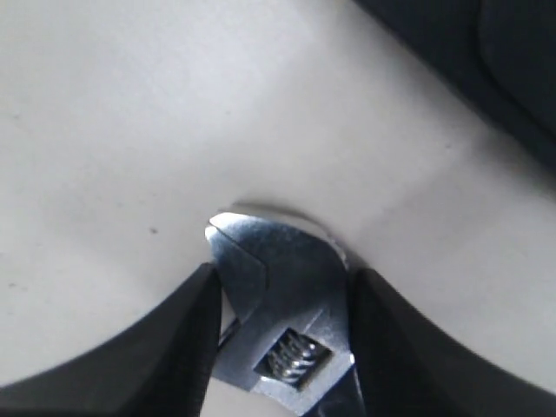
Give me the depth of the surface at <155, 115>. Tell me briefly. Depth: 113 mm.
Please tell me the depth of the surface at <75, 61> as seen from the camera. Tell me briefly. Estimated at 112 mm.
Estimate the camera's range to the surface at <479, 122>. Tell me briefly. Maybe 104 mm.
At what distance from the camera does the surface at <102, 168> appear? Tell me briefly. The depth is 120 mm.
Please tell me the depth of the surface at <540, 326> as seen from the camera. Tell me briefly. About 117 mm.
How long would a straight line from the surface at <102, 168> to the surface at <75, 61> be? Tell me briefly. Looks like 29 mm.
